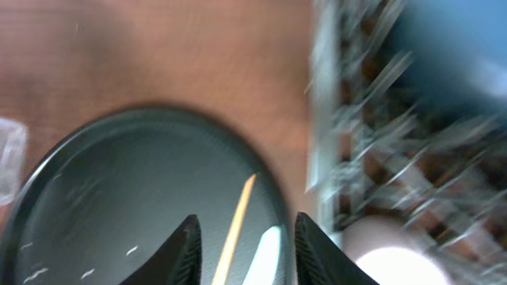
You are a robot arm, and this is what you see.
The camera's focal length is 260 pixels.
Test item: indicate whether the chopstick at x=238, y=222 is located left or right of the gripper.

Hmm, left.

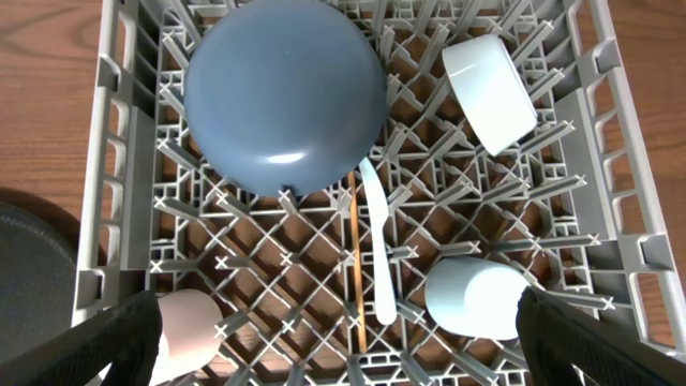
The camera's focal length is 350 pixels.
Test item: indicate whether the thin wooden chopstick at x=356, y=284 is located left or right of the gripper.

Hmm, right.

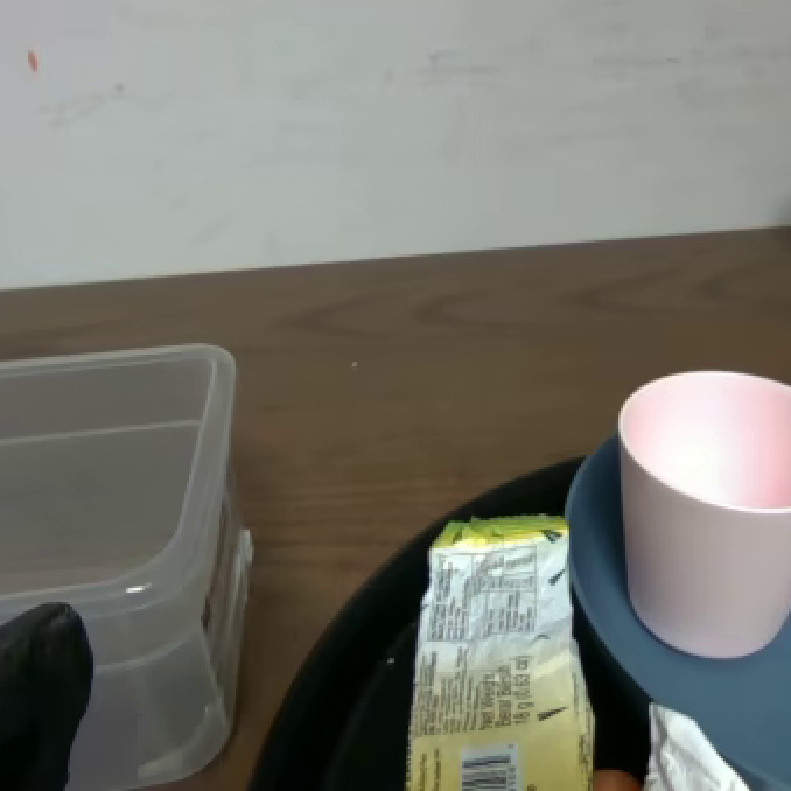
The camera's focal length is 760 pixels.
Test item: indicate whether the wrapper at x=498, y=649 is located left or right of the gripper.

Hmm, right.

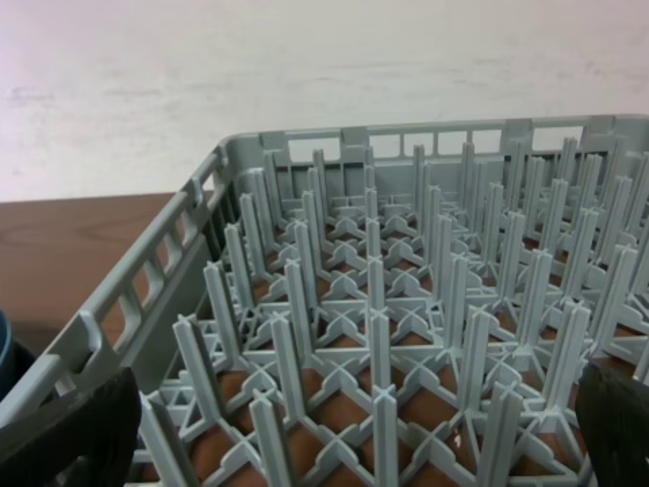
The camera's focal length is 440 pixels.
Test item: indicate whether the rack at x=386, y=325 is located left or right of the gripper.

Hmm, right.

